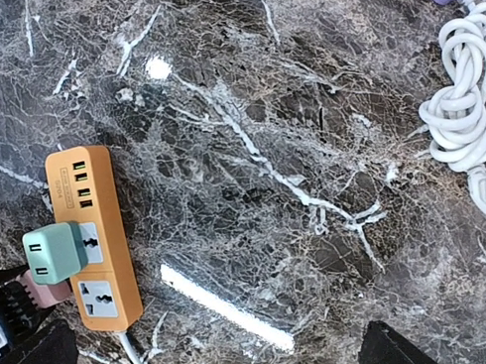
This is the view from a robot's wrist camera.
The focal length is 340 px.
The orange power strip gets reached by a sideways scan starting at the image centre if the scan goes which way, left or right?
left
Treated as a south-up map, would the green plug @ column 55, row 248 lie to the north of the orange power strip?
yes
